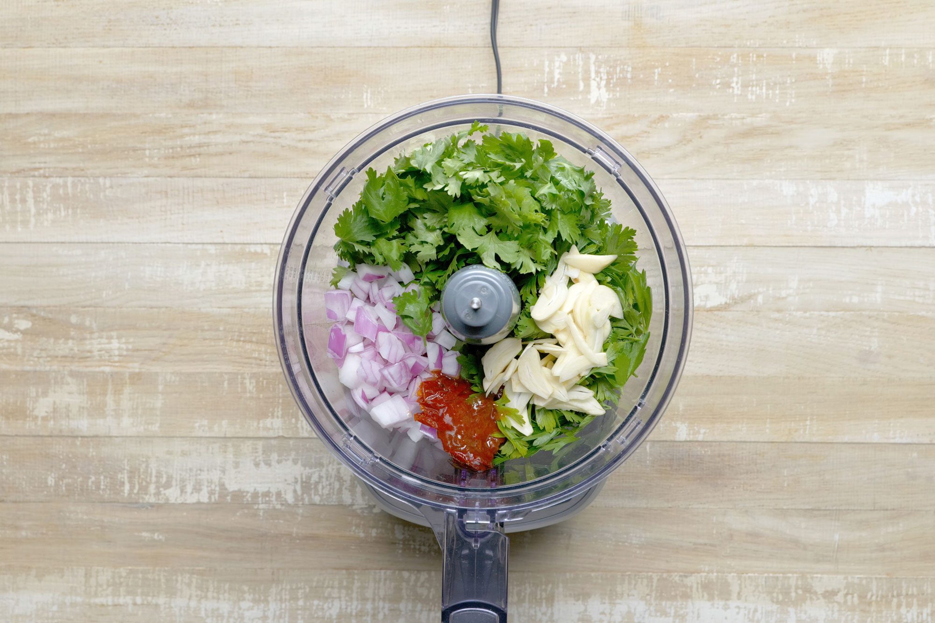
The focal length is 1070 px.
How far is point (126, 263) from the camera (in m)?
0.60
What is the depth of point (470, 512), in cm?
51.8
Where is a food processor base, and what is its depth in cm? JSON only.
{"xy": [509, 522], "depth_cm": 56.0}
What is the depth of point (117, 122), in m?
0.61
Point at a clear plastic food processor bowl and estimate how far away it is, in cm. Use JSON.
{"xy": [423, 462], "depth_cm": 53.5}
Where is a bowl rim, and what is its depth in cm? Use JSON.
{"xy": [564, 471], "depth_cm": 53.1}
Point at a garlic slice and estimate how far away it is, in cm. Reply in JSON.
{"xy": [578, 401], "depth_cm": 49.6}
